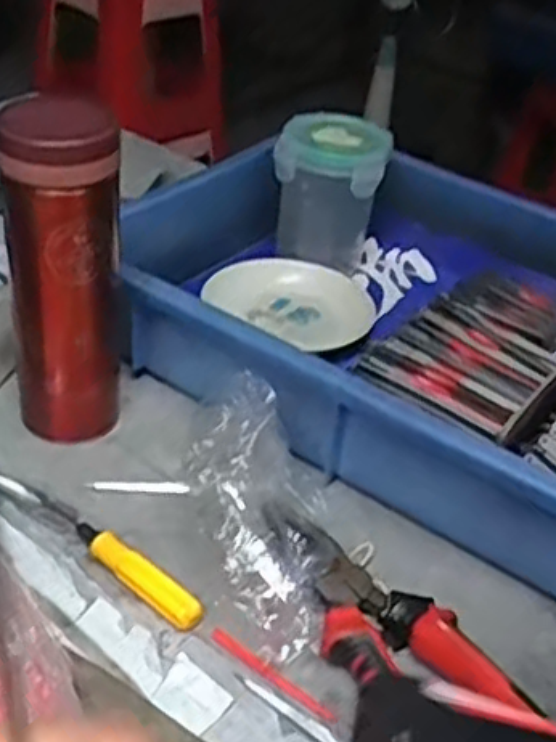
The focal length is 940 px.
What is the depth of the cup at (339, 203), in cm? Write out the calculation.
Edges: (334, 112), (335, 269)
Real size: about 11.8 cm
Size in pixels = sqrt((335 - 334)^2 + (269 - 112)^2) = 157 px
Distance from the camera = focal length * real size / size in pixels = 940 * 11.8 / 157 = 70.6 cm
